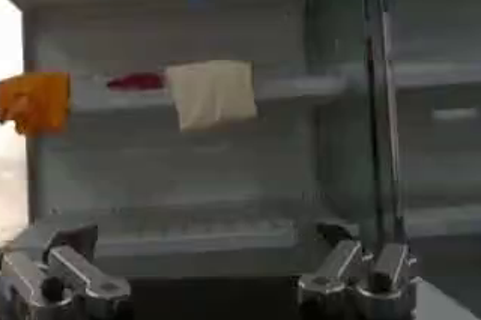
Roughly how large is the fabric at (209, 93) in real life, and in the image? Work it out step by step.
Real span: about 18.8 cm
Endpoints: (173, 99), (251, 88)
Span in pixels = sqrt((251 - 173)^2 + (99 - 88)^2) = 79 px
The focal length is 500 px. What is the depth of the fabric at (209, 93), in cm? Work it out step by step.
Depth = focal length * real span / span in pixels = 500 * 18.8 / 79 = 119.0 cm
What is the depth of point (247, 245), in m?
1.185
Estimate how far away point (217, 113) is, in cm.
120.3
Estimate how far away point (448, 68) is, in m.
1.190
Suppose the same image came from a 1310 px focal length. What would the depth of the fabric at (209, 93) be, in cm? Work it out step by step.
Depth = focal length * real span / span in pixels = 1310 * 18.8 / 79 = 311.7 cm
